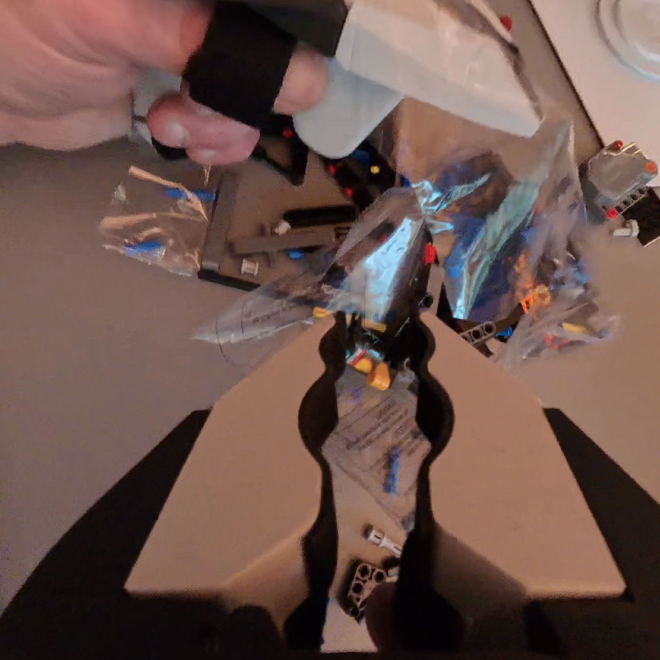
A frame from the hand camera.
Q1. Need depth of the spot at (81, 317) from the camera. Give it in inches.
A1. It's about 9.4 in away.

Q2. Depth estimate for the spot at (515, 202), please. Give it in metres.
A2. Estimated at 0.169 m.

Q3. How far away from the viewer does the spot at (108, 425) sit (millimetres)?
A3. That's 227 mm.

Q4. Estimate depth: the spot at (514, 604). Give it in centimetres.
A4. Somewhere near 5.8 cm.

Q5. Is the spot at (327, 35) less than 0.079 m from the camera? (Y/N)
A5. N

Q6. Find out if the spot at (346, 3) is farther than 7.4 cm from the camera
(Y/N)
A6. Y

